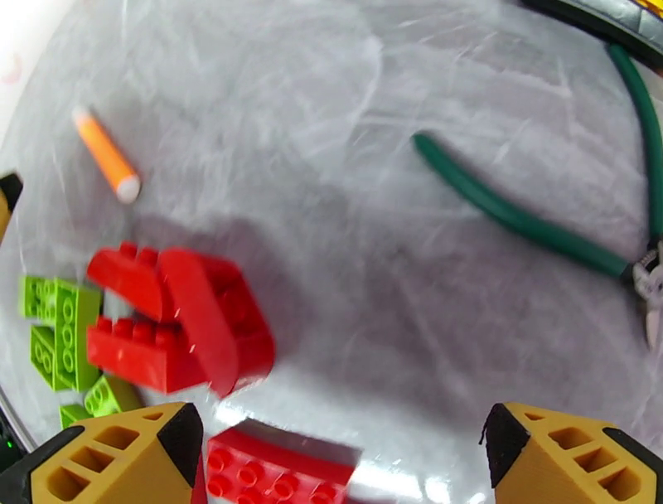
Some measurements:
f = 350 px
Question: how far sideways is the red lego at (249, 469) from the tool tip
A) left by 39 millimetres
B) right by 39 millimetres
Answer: A

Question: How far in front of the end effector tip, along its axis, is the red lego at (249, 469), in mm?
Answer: 8 millimetres

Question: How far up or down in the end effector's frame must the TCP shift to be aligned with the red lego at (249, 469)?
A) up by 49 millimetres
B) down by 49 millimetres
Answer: B

